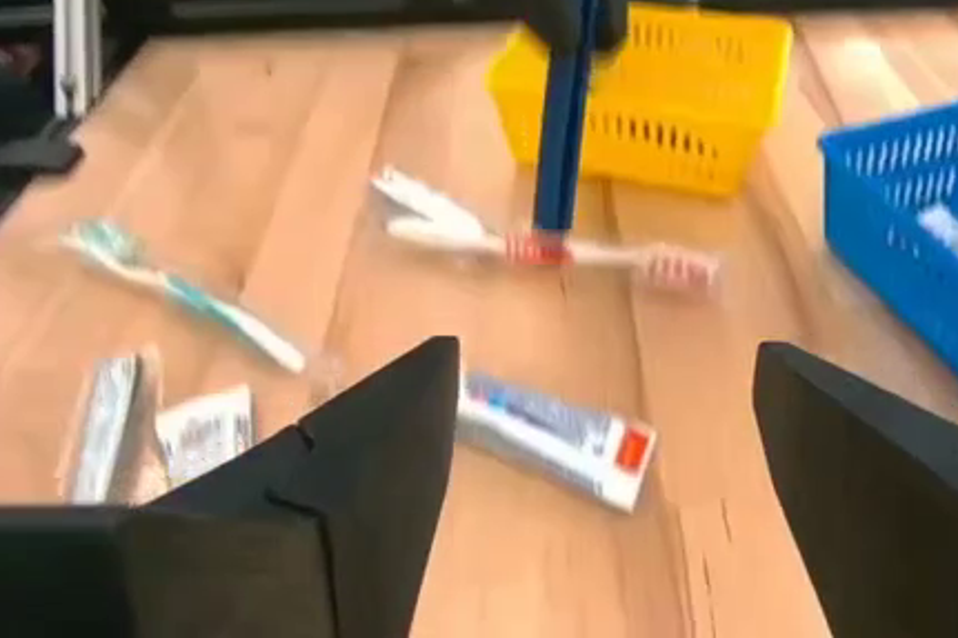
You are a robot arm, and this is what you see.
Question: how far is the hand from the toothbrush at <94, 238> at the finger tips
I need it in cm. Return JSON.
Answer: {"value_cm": 34.3}

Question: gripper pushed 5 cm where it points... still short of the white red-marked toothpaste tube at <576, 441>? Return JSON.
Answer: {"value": true}

